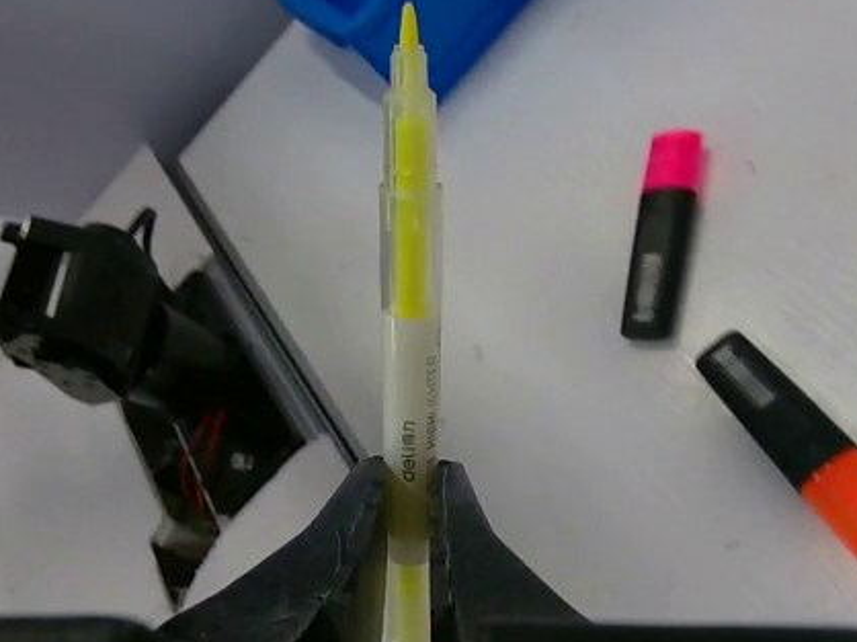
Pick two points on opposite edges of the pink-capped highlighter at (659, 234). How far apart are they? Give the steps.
Physical size ≈ 2.5 cm
Endpoints: (636, 230), (691, 240)
Size in the image = √((691 − 636)² + (240 − 230)²) = 56 px
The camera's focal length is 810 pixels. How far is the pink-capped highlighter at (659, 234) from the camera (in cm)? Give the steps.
Distance from the camera = focal length × physical size / size in the image = 810 × 2.5 / 56 = 36.2 cm
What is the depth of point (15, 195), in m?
0.679
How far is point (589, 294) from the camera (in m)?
0.399
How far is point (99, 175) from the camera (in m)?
0.704
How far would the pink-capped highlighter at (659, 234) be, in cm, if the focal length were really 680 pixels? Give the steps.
Distance from the camera = focal length × physical size / size in the image = 680 × 2.5 / 56 = 30.4 cm
